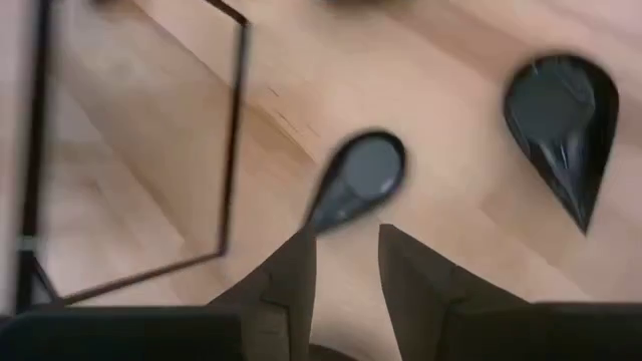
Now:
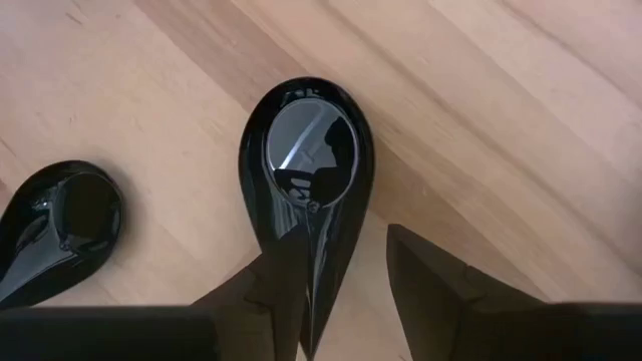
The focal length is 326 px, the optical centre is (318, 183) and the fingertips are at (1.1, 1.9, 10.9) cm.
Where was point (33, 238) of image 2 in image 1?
[338, 191]
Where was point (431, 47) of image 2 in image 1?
out of view
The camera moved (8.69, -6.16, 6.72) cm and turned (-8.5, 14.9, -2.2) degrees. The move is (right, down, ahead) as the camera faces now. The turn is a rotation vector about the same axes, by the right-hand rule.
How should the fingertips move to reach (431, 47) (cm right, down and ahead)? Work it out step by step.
In image 1: out of view, so can't triangulate
Depth ≈ 11.8 cm
Right of the camera = (x - centre x) · depth / focal length = (431 - 318) · 11.8 / 326 = 4.1 cm
Down from the camera = (y - centre y) · depth / focal length = (47 - 183) · 11.8 / 326 = -4.9 cm
Offset = (right, down, depth) - fingertips = (4.1, -4.9, 11.8) - (1.1, 1.9, 10.9) = (3.0, -6.8, 0.9) cm
Between the fingers? no
